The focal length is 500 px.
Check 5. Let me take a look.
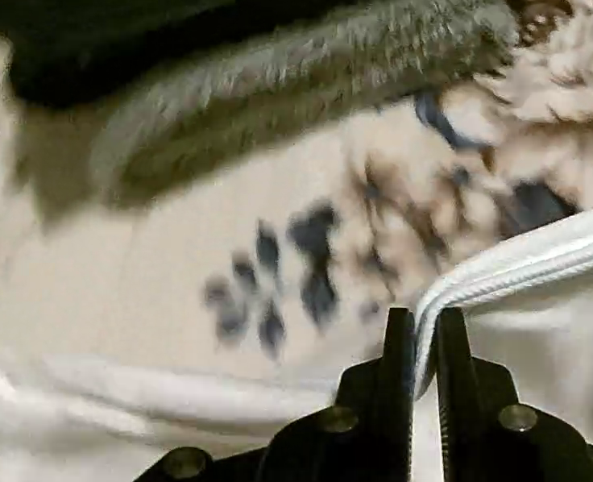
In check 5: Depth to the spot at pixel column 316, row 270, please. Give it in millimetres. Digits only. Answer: 287
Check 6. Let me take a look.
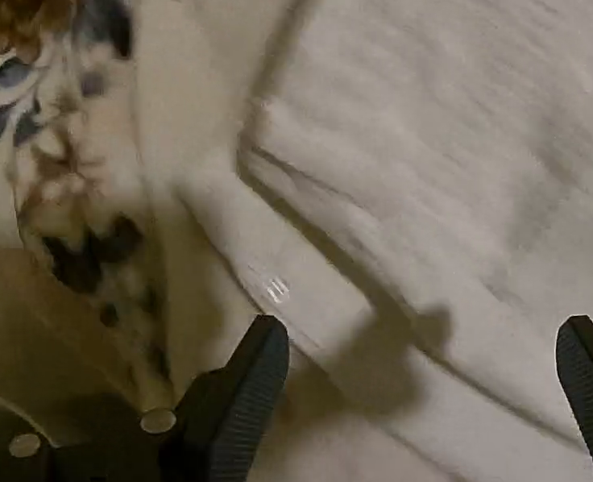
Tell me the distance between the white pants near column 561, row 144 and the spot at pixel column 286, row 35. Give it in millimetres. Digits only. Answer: 121
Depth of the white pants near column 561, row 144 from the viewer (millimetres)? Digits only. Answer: 163
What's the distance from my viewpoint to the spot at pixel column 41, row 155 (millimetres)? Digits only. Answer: 222
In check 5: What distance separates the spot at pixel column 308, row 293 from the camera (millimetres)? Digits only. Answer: 284
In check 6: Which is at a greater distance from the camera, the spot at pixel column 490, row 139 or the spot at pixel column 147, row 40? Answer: spot at pixel column 147, row 40
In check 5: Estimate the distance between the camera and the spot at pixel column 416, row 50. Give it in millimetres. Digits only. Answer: 259
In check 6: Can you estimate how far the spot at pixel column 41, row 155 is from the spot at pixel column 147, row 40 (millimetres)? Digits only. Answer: 77
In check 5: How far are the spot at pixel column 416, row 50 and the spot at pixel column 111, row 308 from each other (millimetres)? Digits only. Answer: 251
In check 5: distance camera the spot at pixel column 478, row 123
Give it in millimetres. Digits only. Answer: 285
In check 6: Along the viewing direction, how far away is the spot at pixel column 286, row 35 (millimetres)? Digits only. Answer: 195
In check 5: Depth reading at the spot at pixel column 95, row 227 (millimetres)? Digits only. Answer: 333
